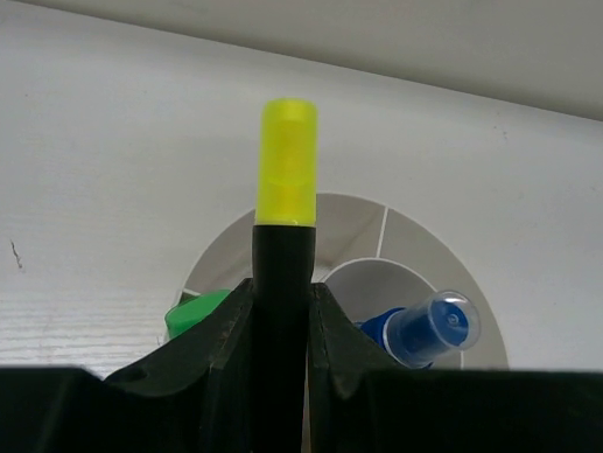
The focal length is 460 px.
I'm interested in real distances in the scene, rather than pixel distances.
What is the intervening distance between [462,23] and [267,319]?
1.144 feet

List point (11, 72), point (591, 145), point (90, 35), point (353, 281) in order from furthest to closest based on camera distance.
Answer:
1. point (591, 145)
2. point (90, 35)
3. point (11, 72)
4. point (353, 281)

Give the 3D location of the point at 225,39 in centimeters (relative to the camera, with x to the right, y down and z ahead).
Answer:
(-6.2, -15.2, 37.2)

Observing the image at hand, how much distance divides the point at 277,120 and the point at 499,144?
36.5 cm

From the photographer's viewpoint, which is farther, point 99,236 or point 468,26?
point 468,26

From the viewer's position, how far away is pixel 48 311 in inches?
9.36

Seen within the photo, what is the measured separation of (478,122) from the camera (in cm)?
42.7

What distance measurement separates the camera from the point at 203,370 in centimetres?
7.6

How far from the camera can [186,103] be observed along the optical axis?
1.081 feet

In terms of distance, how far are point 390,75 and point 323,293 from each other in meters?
0.34

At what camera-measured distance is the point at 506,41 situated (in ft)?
1.29

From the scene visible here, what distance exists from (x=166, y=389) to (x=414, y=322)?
0.288 feet

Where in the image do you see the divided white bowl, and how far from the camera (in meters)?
(223, 257), 0.196 meters

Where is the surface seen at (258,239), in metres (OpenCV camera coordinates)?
(-0.011, 0.004, 0.117)

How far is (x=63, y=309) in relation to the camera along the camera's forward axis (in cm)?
24.0

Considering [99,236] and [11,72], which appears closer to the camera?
[99,236]

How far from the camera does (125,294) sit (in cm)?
25.4

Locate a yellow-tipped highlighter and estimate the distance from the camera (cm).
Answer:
(286, 179), 11.4 cm

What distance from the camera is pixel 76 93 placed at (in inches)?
11.98
